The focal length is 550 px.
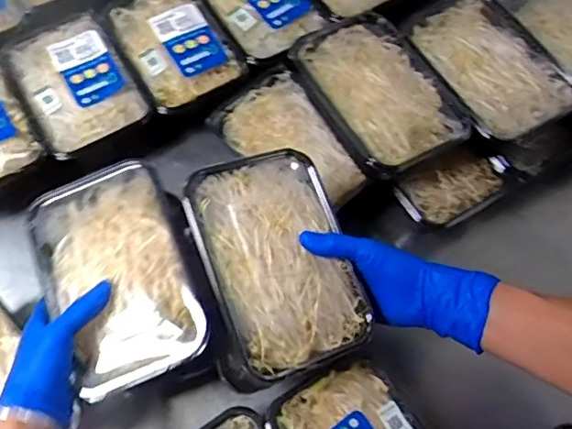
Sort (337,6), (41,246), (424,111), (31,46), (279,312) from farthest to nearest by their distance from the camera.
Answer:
(337,6) > (31,46) > (424,111) > (41,246) > (279,312)

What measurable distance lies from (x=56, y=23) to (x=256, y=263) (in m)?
0.428

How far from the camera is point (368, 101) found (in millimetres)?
548

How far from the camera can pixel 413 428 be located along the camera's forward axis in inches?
19.65

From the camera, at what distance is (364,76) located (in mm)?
561

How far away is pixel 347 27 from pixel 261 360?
0.370 metres

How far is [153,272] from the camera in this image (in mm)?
460

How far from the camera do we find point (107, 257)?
0.464m

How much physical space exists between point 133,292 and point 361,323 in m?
0.193

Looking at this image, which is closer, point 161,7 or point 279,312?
point 279,312

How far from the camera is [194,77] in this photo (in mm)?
639

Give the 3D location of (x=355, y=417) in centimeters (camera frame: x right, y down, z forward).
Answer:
(6.2, 18.2, 49.3)

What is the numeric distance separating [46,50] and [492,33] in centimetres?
50.9

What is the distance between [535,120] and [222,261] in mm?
360

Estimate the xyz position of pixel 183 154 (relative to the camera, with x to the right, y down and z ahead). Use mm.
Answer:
(-125, -74, 674)

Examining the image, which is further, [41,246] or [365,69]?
[365,69]

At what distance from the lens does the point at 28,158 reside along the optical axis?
0.586 m

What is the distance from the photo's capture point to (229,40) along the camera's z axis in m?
0.660

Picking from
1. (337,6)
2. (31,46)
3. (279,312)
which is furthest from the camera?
(337,6)

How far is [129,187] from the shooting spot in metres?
0.485

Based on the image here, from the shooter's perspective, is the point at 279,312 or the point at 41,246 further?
the point at 41,246

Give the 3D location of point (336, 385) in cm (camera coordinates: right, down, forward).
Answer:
(4.8, 16.0, 51.5)

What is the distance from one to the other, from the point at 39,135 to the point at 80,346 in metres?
0.271
